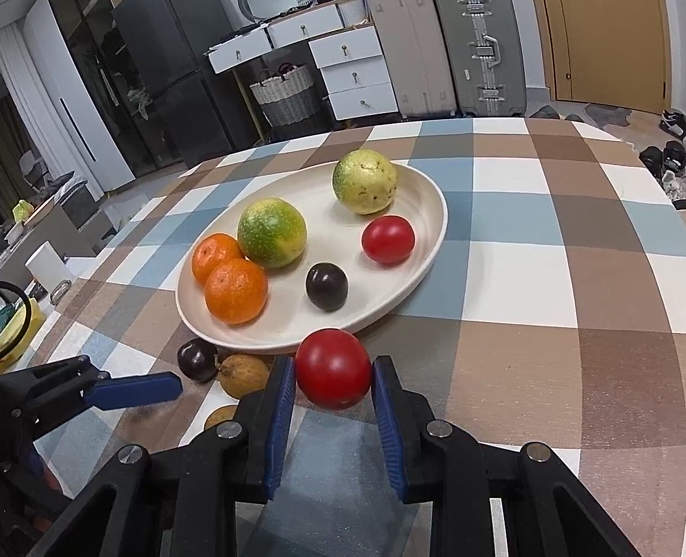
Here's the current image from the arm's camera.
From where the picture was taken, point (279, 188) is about 0.298 meters away.
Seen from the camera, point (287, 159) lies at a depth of 0.411 meters.
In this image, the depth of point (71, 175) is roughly 1.358 meters.
